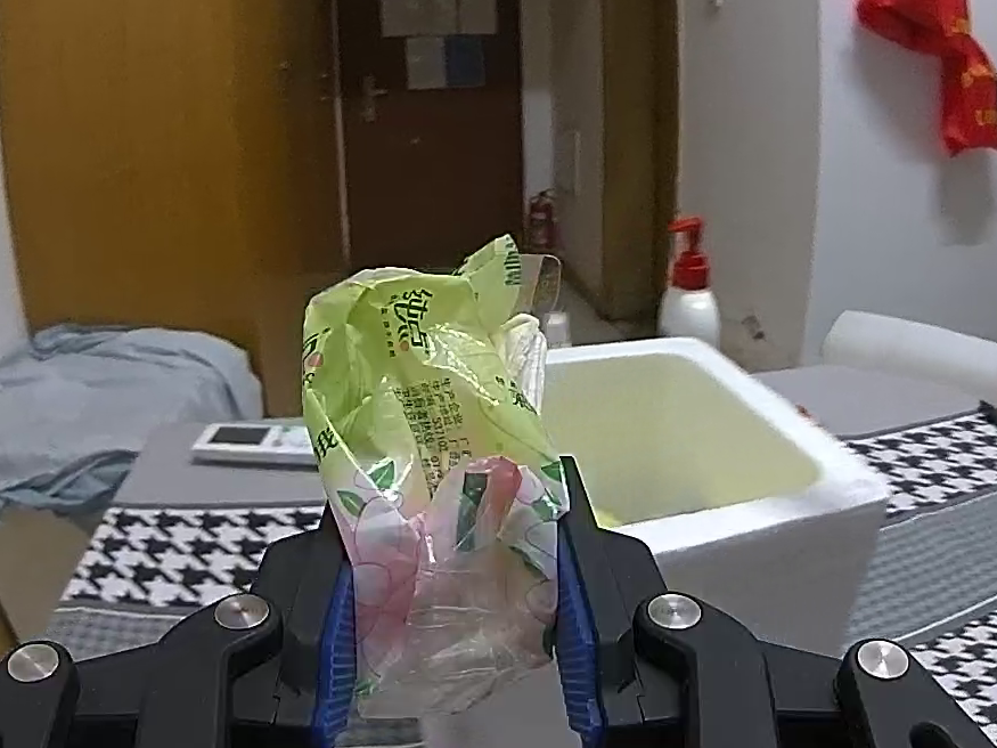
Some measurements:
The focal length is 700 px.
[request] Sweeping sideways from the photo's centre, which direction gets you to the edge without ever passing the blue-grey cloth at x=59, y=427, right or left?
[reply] Right
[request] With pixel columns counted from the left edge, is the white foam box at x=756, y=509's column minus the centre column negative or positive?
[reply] Positive
